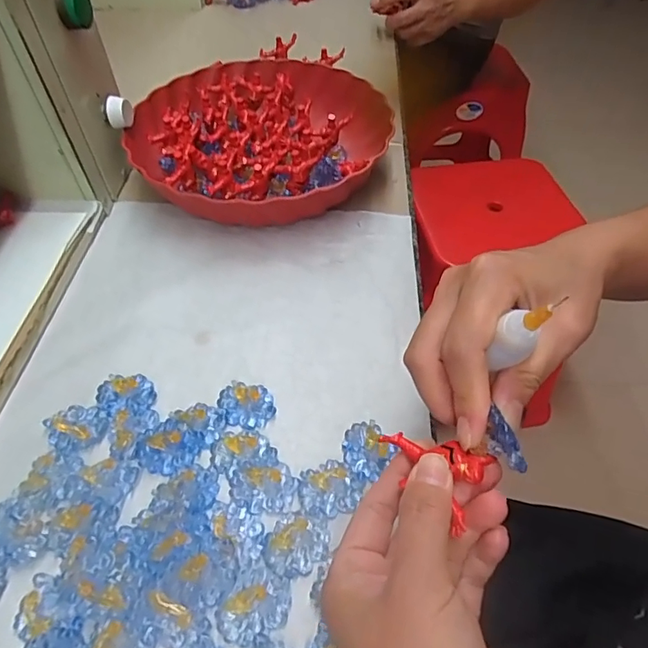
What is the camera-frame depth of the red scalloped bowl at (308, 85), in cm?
45.9
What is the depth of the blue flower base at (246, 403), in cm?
31.0
